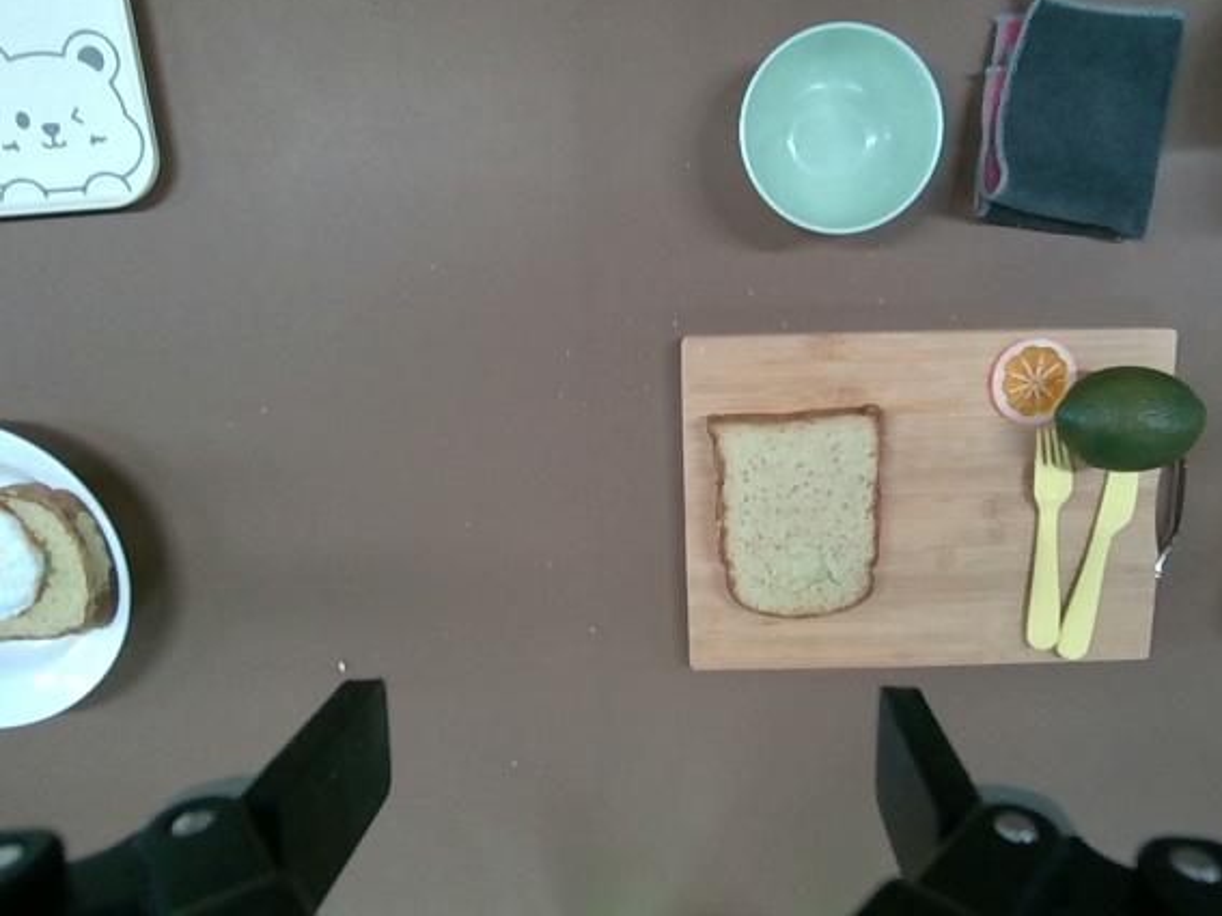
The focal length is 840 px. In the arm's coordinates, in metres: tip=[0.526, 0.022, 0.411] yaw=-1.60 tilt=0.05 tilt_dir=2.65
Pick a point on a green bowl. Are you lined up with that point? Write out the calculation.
Green bowl: pixel (841, 128)
Spot straight below the gripper: (685, 397)
Gap right in the picture ≈ 0.101 m
Gap up in the picture ≈ 0.171 m
Picture right, in the arm's axes = (cos(yaw), sin(yaw)) = (cos(-1.60), sin(-1.60)) = (-0.029, -1.000)
Picture up, in the arm's axes = (-sin(yaw), cos(yaw)) = (1.000, -0.029)
Move = gap right * picture right + gap up * picture up = 0.101 * (-0.029, -1.000) + 0.171 * (1.000, -0.029) = (0.168, -0.106) m
Goal = tip + move = (0.526, 0.022) + (0.168, -0.106) = (0.694, -0.084) m
Length of the move = sqrt(0.168^2 + (-0.106)^2) = 0.199 m
Lined up (within 0.02 m)? 0.199 >= 0.02, so no
